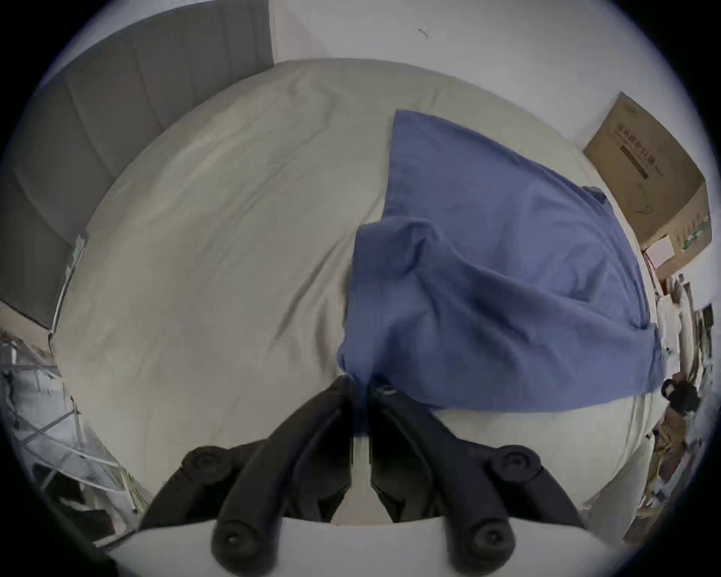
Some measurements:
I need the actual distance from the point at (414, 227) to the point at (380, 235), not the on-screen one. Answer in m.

Estimated: 0.03 m.

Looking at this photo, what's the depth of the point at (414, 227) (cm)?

That's 15 cm.

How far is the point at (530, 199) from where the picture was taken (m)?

0.18 m from the camera.

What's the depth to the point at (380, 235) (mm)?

About 149 mm.

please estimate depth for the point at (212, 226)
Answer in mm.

146 mm from the camera.

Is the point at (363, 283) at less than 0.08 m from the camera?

No

